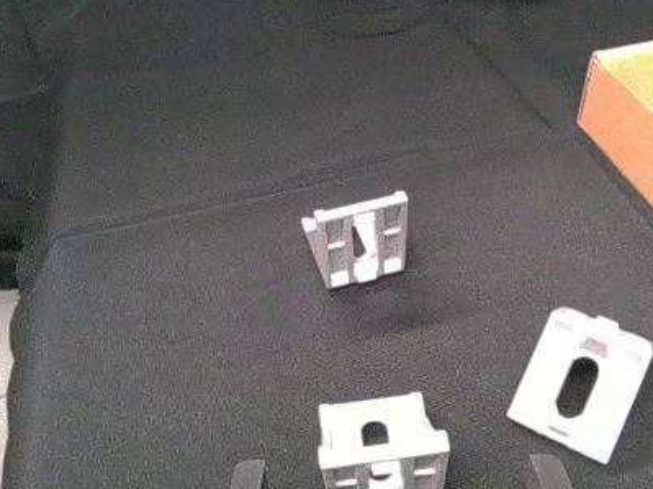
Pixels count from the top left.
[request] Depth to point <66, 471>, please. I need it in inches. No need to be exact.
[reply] Estimated at 9 inches.
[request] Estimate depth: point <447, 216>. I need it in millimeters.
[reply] Estimated at 292 millimeters.
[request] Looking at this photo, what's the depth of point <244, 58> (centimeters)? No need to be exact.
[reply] Approximately 40 centimeters.
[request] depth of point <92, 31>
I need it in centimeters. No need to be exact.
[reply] Roughly 43 centimeters.
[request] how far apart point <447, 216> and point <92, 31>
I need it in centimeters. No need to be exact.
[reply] They're about 28 centimeters apart.
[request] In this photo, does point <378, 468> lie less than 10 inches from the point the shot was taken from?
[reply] Yes.
